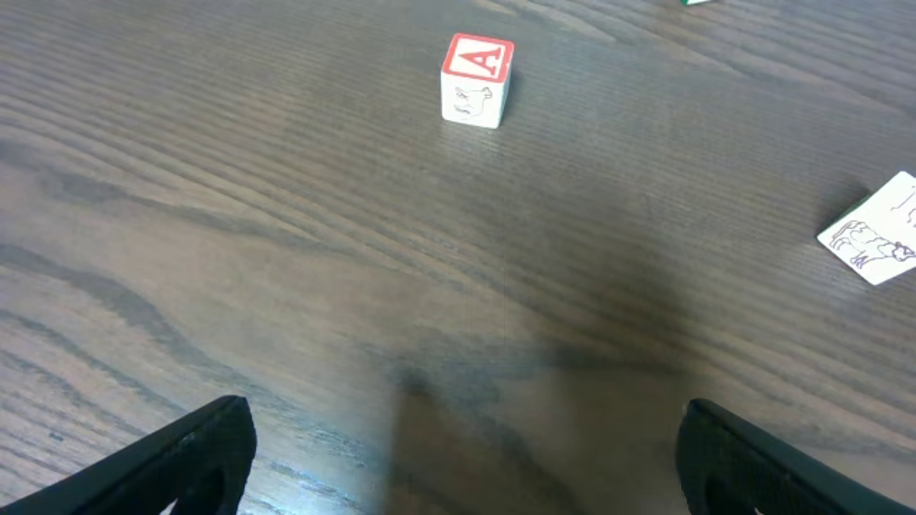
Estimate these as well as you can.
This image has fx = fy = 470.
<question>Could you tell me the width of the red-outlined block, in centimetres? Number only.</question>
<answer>3.0</answer>
